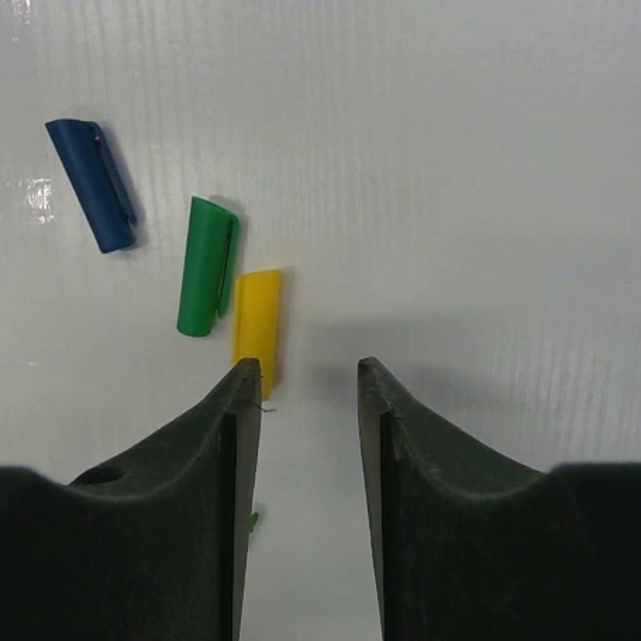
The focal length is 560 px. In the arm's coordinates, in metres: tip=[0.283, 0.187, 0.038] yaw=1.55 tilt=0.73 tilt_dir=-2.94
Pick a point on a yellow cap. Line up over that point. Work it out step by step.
Yellow cap: pixel (257, 289)
Where the gripper would land: (323, 347)
Gap right in the picture ≈ -0.018 m
Gap up in the picture ≈ 0.020 m
Picture right, in the arm's axes = (cos(yaw), sin(yaw)) = (cos(1.55), sin(1.55)) = (0.021, 1.000)
Picture up, in the arm's axes = (-sin(yaw), cos(yaw)) = (-1.000, 0.021)
Move = gap right × picture right + gap up × picture up = -0.018 × (0.021, 1.000) + 0.020 × (-1.000, 0.021) = (-0.020, -0.018) m
Target = tip + move = (0.283, 0.187) + (-0.020, -0.018) = (0.263, 0.169) m
Distance to move = √((-0.020)² + (-0.018)²) = 0.027 m
Lined up before moving (within 0.02 m)? 0.027 ≥ 0.02, so no
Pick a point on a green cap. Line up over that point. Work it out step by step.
Green cap: pixel (213, 231)
Where the gripper would land: (323, 347)
Gap right in the picture ≈ -0.031 m
Gap up in the picture ≈ 0.036 m
Picture right, in the arm's axes = (cos(yaw), sin(yaw)) = (cos(1.55), sin(1.55)) = (0.021, 1.000)
Picture up, in the arm's axes = (-sin(yaw), cos(yaw)) = (-1.000, 0.021)
Move = gap right × picture right + gap up × picture up = -0.031 × (0.021, 1.000) + 0.036 × (-1.000, 0.021) = (-0.037, -0.030) m
Target = tip + move = (0.283, 0.187) + (-0.037, -0.030) = (0.246, 0.157) m
Distance to move = √((-0.037)² + (-0.030)²) = 0.048 m
Lined up before moving (within 0.02 m)? 0.048 ≥ 0.02, so no
